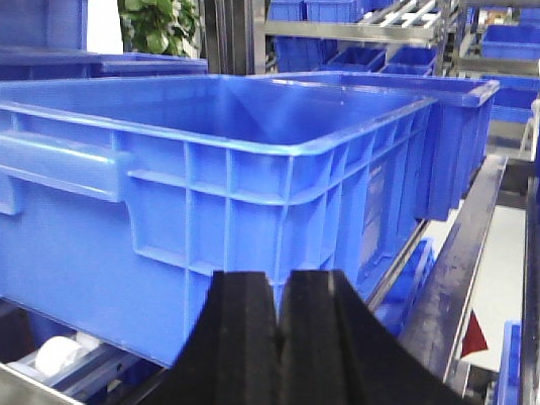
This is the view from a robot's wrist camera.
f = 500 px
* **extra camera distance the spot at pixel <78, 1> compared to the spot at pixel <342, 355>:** 123.0 centimetres
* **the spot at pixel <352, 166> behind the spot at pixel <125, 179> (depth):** 5.3 centimetres
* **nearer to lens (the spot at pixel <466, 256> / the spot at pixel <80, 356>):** the spot at pixel <80, 356>
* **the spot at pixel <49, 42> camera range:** 127.9 centimetres
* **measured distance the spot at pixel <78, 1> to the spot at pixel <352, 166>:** 123.7 centimetres
